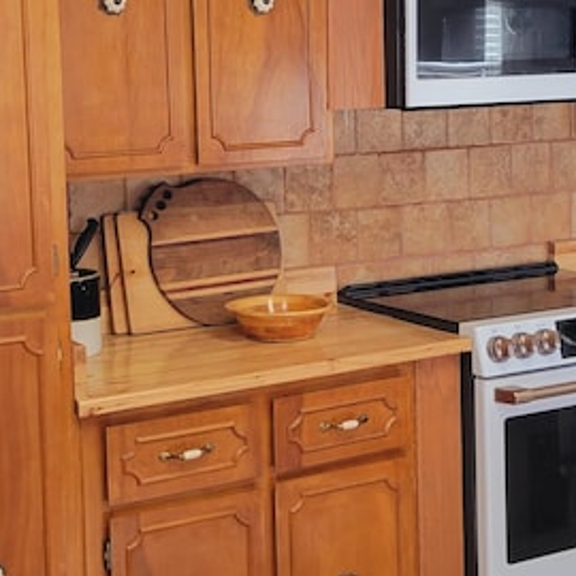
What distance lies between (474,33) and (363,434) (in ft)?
3.51

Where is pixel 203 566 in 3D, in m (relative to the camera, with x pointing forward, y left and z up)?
(2.94, 0.18, -0.60)

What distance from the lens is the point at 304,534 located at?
121 inches

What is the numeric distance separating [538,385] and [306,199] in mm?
808

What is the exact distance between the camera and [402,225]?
3.74 m

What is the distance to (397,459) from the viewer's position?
3.17 metres

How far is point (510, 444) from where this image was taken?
3.21 metres

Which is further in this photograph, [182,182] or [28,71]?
[182,182]

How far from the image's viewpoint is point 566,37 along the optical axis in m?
3.54

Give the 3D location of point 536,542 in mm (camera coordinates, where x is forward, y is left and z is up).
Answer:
(3277, -604, -616)

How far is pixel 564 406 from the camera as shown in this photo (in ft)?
10.7

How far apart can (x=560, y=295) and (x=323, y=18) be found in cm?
100

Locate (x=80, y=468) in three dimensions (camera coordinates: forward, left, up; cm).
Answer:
(277, 43, -37)

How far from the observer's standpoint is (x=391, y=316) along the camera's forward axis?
346cm

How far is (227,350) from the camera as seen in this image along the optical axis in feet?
10.2

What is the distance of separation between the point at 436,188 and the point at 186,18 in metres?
1.05

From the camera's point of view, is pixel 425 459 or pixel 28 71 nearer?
pixel 28 71

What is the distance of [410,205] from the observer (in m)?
3.75

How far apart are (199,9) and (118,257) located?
643mm

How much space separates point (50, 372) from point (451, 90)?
51.1 inches
